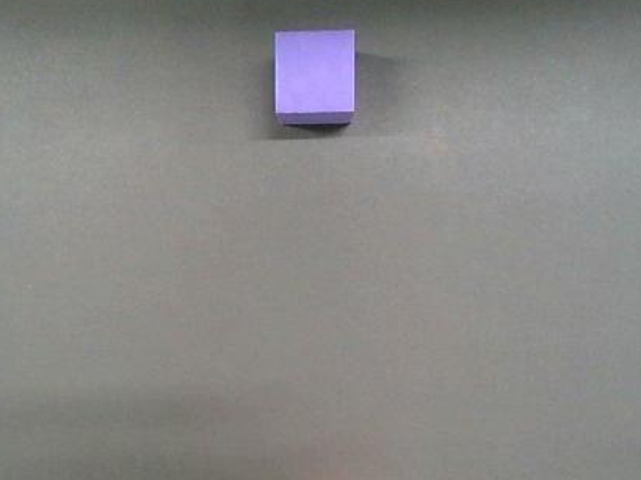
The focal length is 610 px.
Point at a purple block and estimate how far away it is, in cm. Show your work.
Position in the image: (314, 60)
Endpoints: (315, 32), (315, 124)
Size in pixels = 124 - 32 = 92 px
Real size ≈ 6.8 cm
Distance from the camera = focal length × real size / size in pixels = 610 × 6.8 / 92 = 45.1 cm
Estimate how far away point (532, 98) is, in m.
0.51
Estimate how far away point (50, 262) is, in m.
0.56
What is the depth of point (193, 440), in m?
0.58
